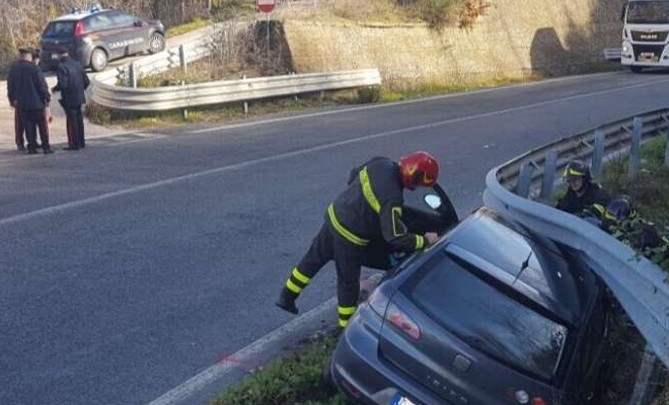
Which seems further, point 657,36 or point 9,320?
point 657,36

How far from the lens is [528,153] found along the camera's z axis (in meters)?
9.60

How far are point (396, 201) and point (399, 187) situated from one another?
12cm

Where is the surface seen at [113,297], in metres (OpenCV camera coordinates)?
(-1.82, 0.79, 7.43)

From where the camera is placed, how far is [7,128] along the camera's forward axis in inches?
671

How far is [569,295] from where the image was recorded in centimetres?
534

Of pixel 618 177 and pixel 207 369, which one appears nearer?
pixel 207 369

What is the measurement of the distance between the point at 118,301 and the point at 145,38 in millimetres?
20133

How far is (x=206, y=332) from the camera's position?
677cm

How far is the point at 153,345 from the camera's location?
21.3 ft

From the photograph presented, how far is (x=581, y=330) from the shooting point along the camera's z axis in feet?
16.8

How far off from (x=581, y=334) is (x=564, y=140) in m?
5.74

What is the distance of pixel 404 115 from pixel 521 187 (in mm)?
10712

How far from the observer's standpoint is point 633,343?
6.47 meters

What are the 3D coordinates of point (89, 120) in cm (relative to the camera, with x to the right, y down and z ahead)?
(-497, -167, 1844)

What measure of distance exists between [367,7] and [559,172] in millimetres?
18513

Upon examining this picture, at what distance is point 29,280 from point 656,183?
7.97m

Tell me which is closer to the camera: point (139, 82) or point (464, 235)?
point (464, 235)

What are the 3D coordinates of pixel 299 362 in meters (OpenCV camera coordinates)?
(-0.24, 1.11, 6.07)

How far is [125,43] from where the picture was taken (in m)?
25.6

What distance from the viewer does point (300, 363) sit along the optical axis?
603 cm

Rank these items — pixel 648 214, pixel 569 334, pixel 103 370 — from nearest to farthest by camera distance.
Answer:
pixel 569 334, pixel 103 370, pixel 648 214

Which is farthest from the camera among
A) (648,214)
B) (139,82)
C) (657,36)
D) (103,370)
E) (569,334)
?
(657,36)
